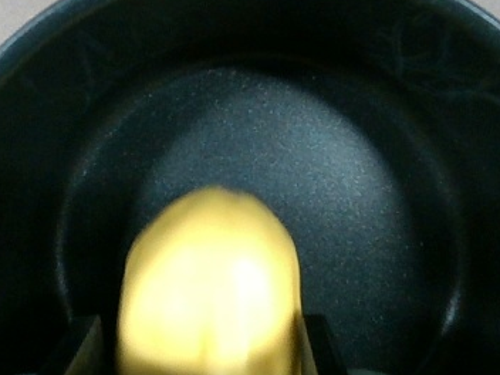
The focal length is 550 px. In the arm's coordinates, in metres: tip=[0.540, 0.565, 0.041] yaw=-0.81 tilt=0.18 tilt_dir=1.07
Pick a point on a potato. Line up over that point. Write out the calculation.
Potato: at (209, 308)
Going straight down, the gripper lands at: (200, 340)
Error right in the picture ≈ 0.006 m
Error up in the picture ≈ 0.016 m
Picture right, in the arm's axes = (cos(yaw), sin(yaw)) = (cos(-0.81), sin(-0.81)) = (0.689, -0.724)
Picture up, in the arm's axes = (-sin(yaw), cos(yaw)) = (0.724, 0.689)
Move = error right * picture right + error up * picture up = 0.006 * (0.689, -0.724) + 0.016 * (0.724, 0.689) = (0.016, 0.007) m
Target = tip + move = (0.540, 0.565) + (0.016, 0.007) = (0.556, 0.572) m
Length of the move = sqrt(0.016^2 + 0.007^2) = 0.017 m
Lined up already (within 0.02 m)? 0.017 < 0.02, so yes
